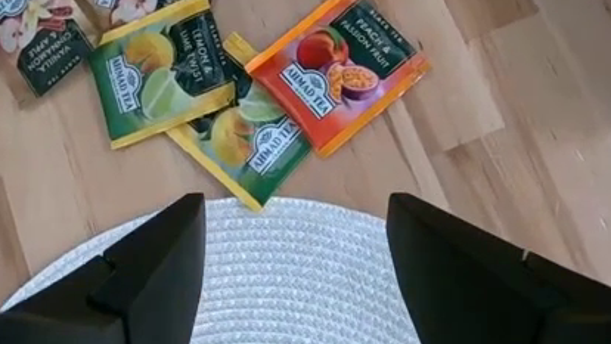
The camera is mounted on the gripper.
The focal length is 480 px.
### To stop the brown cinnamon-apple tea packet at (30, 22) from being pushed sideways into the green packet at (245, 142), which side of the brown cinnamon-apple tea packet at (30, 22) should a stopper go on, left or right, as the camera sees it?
right

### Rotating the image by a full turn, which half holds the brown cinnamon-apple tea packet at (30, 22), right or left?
left

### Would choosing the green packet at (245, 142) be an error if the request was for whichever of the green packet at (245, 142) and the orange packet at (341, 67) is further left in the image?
no

